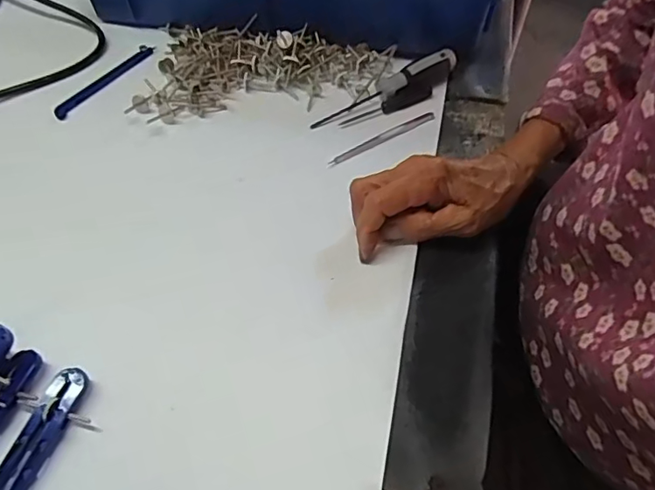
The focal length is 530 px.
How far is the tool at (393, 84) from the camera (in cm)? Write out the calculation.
Edge pixels: (312, 129), (453, 50)
Actual size parallel to the image plane ≈ 14.1 cm
Size in the image = √((453 - 312)² + (129 - 50)²) = 162 px
Distance = focal length · actual size / size in the image = 530 · 14.1 / 162 = 46.1 cm
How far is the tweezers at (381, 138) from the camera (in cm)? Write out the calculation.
Edge pixels: (329, 163), (433, 113)
Actual size parallel to the image plane ≈ 9.7 cm
Size in the image = √((433 - 329)² + (163 - 113)²) = 115 px
Distance = focal length · actual size / size in the image = 530 · 9.7 / 115 = 44.7 cm
